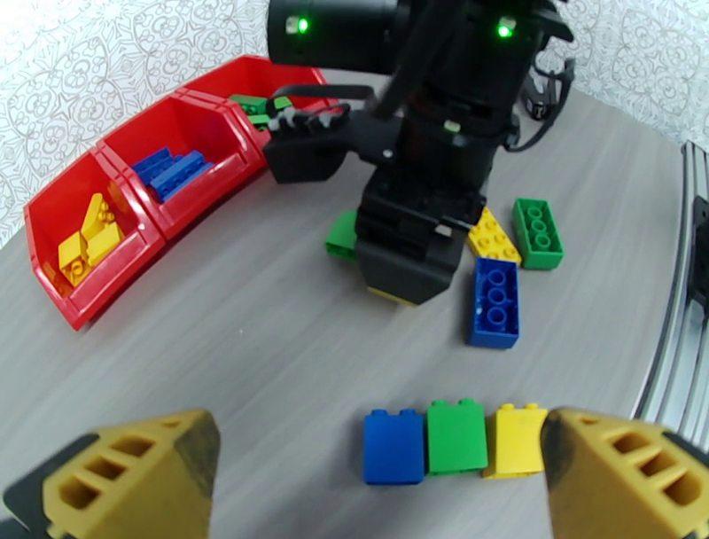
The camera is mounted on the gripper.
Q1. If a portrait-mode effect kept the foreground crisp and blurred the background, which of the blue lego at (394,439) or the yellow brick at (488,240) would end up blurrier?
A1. the yellow brick

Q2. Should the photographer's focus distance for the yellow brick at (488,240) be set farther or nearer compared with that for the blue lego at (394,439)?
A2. farther

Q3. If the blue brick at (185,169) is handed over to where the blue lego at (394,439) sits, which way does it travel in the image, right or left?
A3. right

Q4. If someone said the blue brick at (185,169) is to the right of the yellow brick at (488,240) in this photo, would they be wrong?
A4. yes

